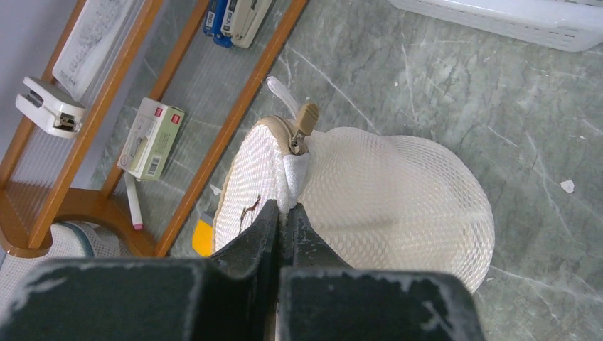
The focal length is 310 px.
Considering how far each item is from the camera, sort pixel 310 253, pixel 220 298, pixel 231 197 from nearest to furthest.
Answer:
pixel 220 298 → pixel 310 253 → pixel 231 197

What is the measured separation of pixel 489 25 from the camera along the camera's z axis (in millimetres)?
278

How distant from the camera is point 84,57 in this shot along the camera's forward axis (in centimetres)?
33.9

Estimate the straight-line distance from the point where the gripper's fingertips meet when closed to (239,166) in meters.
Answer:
0.068

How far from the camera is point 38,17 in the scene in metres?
0.432

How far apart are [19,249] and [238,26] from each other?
35.7 centimetres

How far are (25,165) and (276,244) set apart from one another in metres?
0.435

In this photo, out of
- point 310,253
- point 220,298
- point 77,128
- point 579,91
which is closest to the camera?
point 220,298

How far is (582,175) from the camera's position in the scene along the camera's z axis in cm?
25.5

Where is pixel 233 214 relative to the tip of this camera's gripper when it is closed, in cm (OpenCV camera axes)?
(-3.7, 1.0, 4.9)

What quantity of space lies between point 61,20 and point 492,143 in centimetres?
59.7

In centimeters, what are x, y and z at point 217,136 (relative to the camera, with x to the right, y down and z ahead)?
(-11.4, -4.9, 42.0)

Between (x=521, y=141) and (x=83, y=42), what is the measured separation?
0.470 meters

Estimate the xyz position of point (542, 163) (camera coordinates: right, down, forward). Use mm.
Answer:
(214, -8, 268)

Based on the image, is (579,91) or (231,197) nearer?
(231,197)

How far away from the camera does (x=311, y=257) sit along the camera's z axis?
8.1 cm

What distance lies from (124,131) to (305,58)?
1.186 feet

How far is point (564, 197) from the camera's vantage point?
258 mm

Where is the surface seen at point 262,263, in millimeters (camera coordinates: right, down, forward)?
(-9, 23, 76)

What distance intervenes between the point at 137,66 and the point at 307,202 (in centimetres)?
54.2

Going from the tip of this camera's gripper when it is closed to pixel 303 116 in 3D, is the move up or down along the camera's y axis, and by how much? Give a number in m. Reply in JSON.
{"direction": "up", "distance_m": 0.044}

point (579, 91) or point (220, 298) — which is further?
point (579, 91)

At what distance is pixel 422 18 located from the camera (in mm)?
336

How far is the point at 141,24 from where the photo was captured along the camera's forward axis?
30.0 centimetres

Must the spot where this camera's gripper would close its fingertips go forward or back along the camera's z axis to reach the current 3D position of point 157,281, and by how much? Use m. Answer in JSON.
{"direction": "back", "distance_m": 0.116}

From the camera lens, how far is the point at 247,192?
0.185 metres

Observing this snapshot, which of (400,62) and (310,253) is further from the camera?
(400,62)
